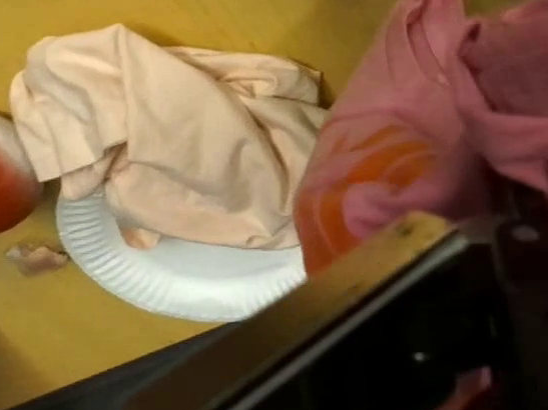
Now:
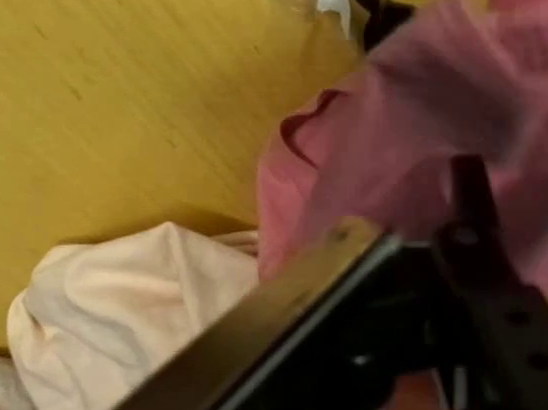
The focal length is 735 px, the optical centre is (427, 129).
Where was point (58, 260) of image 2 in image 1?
[44, 43]
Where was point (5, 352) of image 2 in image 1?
[8, 113]
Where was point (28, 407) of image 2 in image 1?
[20, 151]
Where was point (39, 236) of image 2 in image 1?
[36, 30]
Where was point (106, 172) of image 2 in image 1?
out of view
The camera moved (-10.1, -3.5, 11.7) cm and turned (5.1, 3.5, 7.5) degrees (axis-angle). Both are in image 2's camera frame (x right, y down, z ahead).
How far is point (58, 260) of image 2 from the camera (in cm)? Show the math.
Match in image 1: (44, 43)
Lens distortion: small
With the camera's turn undone = (44, 43) rotated by (-5.1, -3.5, -7.5) degrees = (-17, 162)
Shift in y = 162 - 260 = -98 px
Pixels from centre = 162 - 129 = 33 px
Depth = (focal length * move down - pixels from centre * move ahead) / shift = (735 * (-3.5) - 33 * 11.7) / (-98) = (-2572.5 - 386.1) / (-98) = -2958.6 / (-98) = 30.2 cm
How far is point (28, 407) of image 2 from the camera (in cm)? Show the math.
Match in image 1: (20, 151)
Lens distortion: small
With the camera's turn undone = (20, 151) rotated by (-5.1, -3.5, -7.5) degrees = (-34, 277)
Shift in y = 277 - 407 = -130 px
Pixels from centre = 277 - 129 = 148 px
Depth = (focal length * move down - pixels from centre * move ahead) / shift = (735 * (-3.5) - 148 * 11.7) / (-130) = (-2572.5 - 1731.6) / (-130) = -4304.1 / (-130) = 33.1 cm
